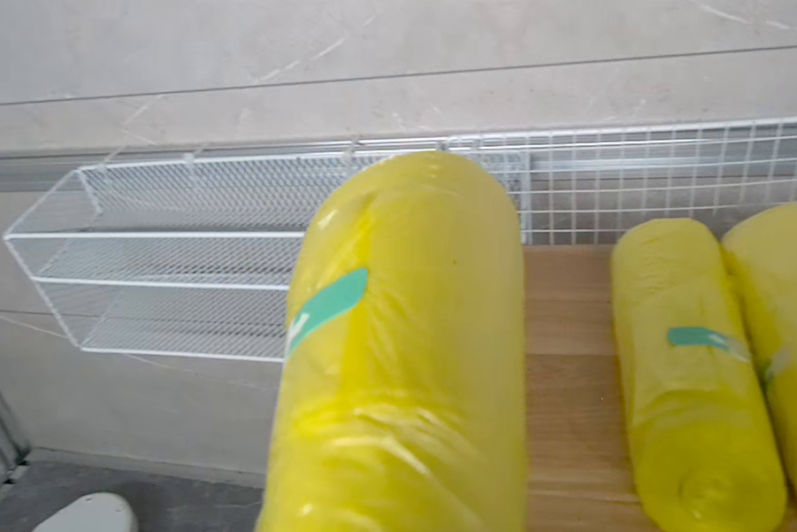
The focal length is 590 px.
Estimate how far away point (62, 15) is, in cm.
52.8
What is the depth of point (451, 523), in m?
0.07
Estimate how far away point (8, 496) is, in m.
0.80
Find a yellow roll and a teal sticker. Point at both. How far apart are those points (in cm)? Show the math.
Yellow roll: at (703, 446), depth: about 18.9 cm
Teal sticker: at (343, 291), depth: about 9.8 cm
Difference in the image plane: about 11.9 cm
Depth difference = 18.9 - 9.8 = 9.1 cm
Total distance = sqrt(difference in the image plane^2 + depth difference^2) = sqrt(11.9^2 + 9.1^2) = 15.0 cm
